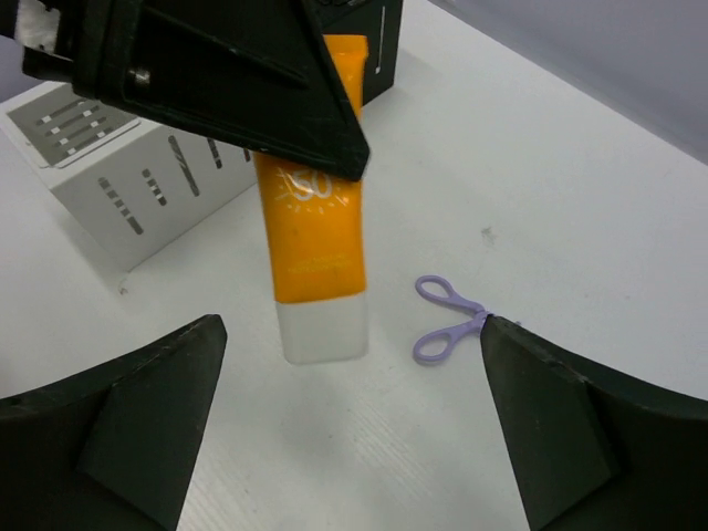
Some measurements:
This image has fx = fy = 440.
One statement says the white slotted box at (138, 181) is right of the image centre; another says it is left. Which should be accepted, the second or the first? Answer in JSON.
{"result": "the second"}

Within the frame, could more equal-width items be lined up side by side to the right of the white slotted box at (138, 181) than to its left? Answer in JSON.
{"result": "yes"}

